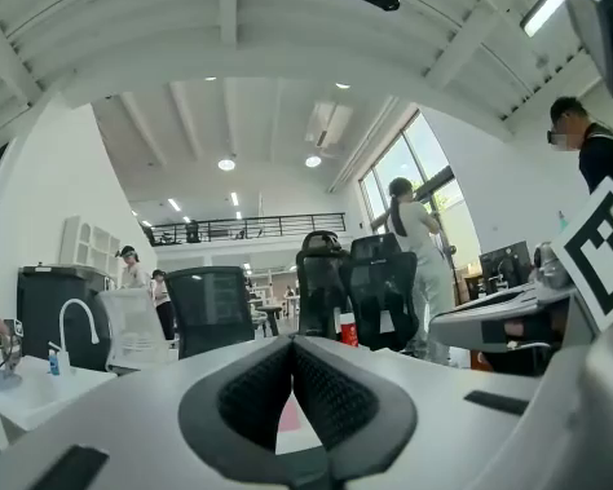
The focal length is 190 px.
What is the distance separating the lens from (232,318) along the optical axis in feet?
3.263

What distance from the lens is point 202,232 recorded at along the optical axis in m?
5.552

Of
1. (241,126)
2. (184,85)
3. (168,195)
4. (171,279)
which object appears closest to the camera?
(171,279)

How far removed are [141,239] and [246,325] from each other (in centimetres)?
379.5

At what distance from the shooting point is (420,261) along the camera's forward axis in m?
1.375

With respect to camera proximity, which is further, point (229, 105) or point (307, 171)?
point (307, 171)

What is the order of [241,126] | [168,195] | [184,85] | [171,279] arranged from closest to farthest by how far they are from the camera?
[171,279] < [184,85] < [241,126] < [168,195]

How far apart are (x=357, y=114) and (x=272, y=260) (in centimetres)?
493.3

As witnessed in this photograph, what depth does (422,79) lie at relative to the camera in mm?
1377

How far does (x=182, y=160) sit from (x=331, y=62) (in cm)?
619.3

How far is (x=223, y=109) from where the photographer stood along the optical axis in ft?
13.903

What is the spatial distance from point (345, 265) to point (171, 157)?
22.244ft

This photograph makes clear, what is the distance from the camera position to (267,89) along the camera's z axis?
12.670 feet

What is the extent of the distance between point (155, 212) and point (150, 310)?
250.18 inches

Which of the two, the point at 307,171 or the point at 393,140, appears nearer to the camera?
the point at 393,140

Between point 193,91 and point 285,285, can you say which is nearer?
point 193,91

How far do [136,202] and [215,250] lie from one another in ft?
11.493

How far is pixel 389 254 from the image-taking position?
119.1 cm

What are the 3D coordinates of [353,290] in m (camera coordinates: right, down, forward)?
(0.320, 0.306, 1.299)

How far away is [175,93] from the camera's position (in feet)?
10.844

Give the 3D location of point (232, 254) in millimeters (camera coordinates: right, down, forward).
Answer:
(-2137, 272, 5363)

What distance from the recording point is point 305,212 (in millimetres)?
6571

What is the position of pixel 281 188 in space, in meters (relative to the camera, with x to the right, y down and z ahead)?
(-0.833, -1.923, 6.360)
